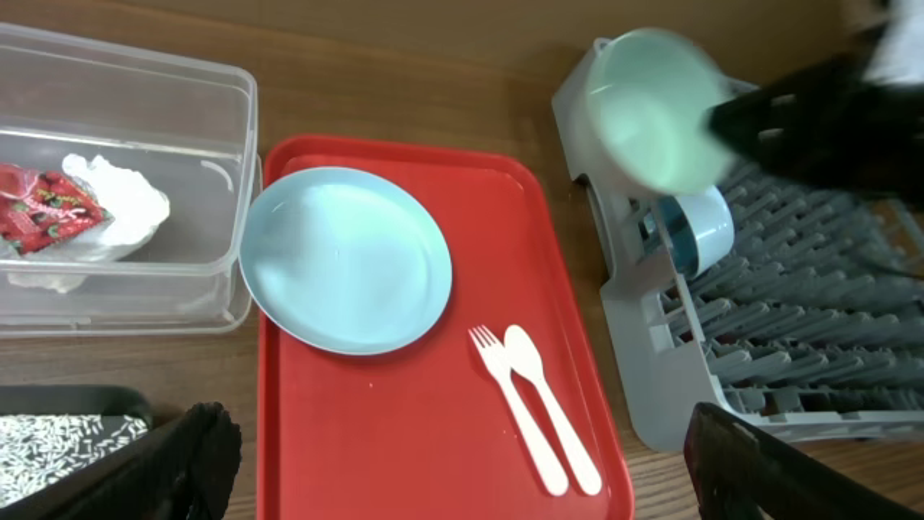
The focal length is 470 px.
[request] Which way should the end effector shift to line up with the pale blue plate at (344, 252), left or right?
[reply] Left
[request] Per the end effector's camera, does it need to go up or down to point at the red tray at (393, 445)?
[reply] Down
[request] How far is it, along the gripper's heading, from the fingertips to the red tray at (393, 445)?
[reply] 7.6 inches
[request] The red tray at (393, 445) is to the right of the end effector, true? (yes/no)
[reply] No
